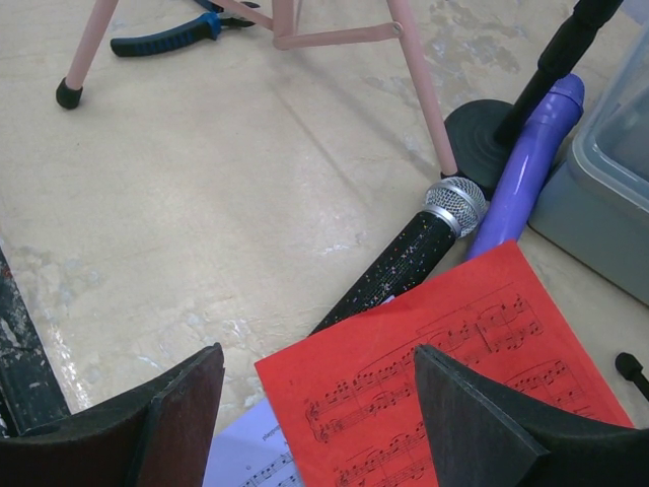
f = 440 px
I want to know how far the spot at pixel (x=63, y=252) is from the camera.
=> Maybe 36 centimeters.
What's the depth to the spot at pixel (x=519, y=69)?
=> It's about 47 centimeters away.
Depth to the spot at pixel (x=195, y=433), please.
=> 11 centimeters.
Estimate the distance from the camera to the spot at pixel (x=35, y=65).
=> Estimated at 43 centimeters.
